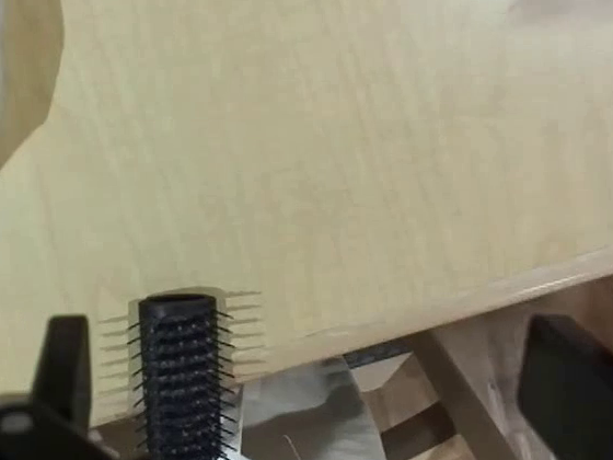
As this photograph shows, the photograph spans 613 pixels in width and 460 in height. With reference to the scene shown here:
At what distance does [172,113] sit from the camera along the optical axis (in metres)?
0.433

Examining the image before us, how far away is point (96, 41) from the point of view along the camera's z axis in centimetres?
41.5

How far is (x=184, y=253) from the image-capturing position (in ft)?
1.500

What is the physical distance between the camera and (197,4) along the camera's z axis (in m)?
0.419

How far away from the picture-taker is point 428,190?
0.470 m

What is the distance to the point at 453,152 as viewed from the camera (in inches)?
18.33

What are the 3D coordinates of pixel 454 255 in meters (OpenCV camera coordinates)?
(0.083, 0.015, 0.484)

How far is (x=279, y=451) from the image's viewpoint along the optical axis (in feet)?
1.648

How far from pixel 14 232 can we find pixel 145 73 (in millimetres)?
116

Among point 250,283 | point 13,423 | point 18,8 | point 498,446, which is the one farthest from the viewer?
point 498,446

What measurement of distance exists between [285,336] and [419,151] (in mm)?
131

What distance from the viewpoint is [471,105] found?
0.460m

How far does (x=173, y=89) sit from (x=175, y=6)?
42 millimetres

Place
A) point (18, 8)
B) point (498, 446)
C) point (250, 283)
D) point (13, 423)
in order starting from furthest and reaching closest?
point (498, 446), point (250, 283), point (18, 8), point (13, 423)

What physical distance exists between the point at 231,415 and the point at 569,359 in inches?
14.20

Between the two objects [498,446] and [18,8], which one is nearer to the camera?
[18,8]

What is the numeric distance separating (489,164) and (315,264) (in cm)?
10.9

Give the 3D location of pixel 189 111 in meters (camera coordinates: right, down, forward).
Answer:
(-0.063, -0.064, 0.434)

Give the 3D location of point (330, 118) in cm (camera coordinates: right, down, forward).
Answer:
(1.1, -6.0, 44.9)

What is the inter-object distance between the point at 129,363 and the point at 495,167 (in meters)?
0.236

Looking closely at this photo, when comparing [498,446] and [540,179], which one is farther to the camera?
[498,446]

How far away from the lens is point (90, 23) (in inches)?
16.23

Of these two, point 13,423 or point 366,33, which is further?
point 366,33
